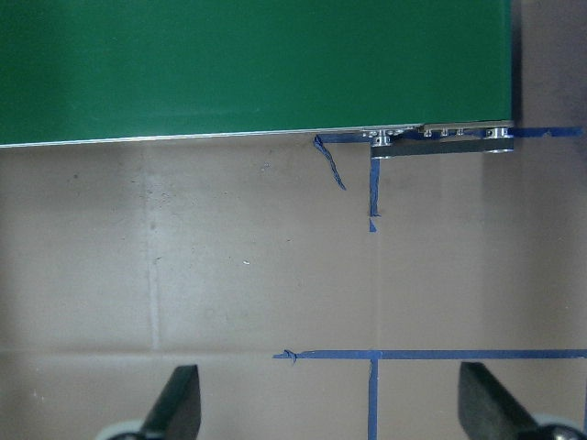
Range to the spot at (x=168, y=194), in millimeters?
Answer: 470 mm
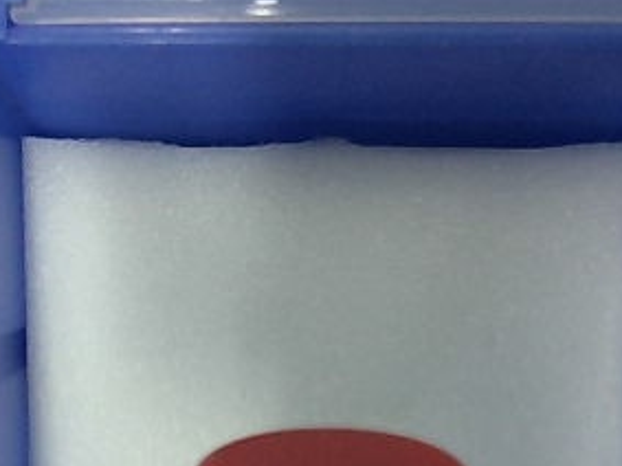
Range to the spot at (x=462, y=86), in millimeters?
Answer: 265 mm
